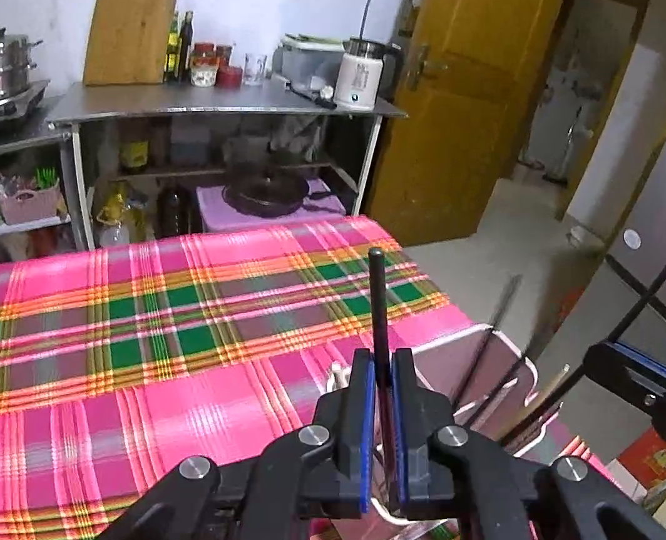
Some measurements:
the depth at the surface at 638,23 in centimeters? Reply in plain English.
Close to 165cm.
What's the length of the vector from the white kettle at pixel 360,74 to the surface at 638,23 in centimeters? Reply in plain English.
I get 238cm.
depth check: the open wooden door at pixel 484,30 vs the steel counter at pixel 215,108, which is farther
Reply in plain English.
It's the open wooden door.
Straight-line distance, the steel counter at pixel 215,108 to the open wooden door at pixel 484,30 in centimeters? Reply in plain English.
Roughly 113cm.
